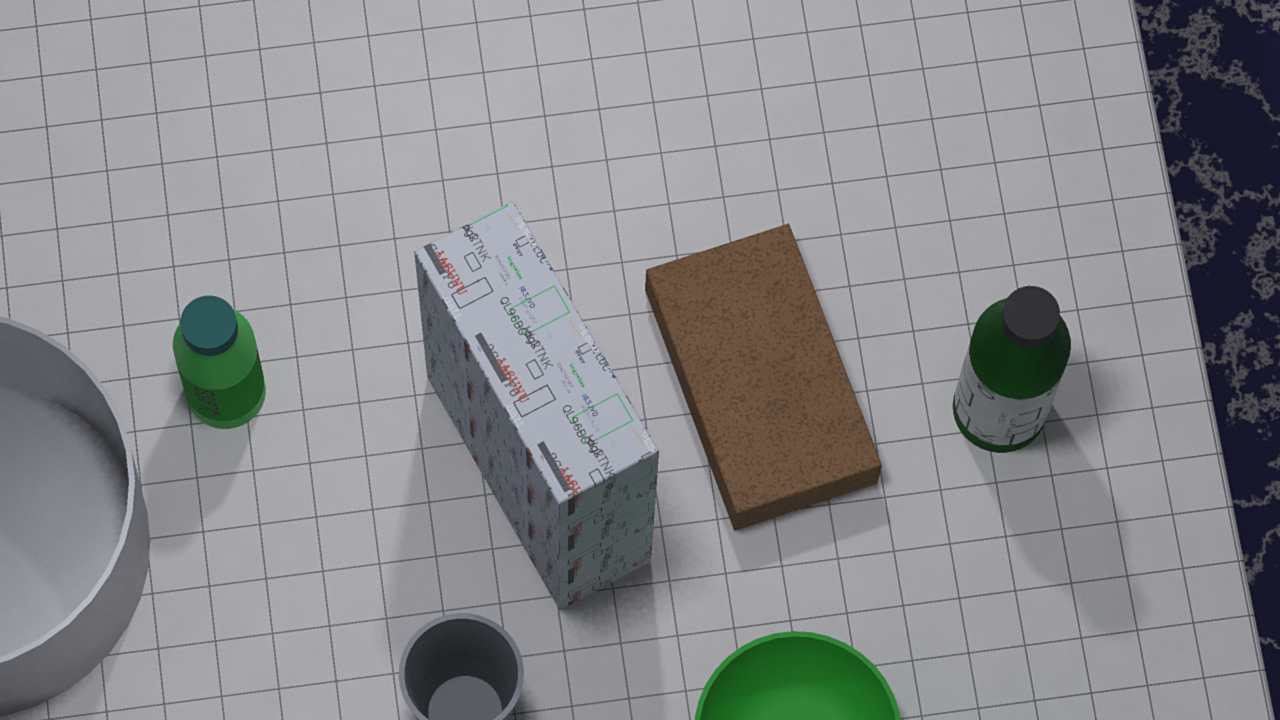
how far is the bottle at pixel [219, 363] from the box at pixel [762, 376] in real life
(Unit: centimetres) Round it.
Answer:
30
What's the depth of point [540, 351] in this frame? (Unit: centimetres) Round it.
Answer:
205
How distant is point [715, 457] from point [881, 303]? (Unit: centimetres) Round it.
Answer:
14
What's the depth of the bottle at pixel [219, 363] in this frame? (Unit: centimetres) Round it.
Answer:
217
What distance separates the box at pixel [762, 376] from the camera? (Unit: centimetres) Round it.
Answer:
223
